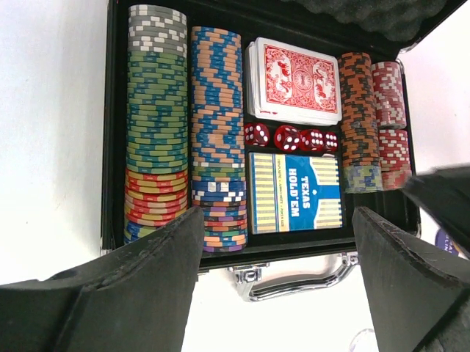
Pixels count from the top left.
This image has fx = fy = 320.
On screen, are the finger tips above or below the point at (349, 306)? Above.
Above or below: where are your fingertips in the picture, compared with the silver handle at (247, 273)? Above.
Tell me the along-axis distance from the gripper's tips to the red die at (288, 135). Roughly 12 cm.
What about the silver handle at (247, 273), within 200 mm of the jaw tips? Yes.
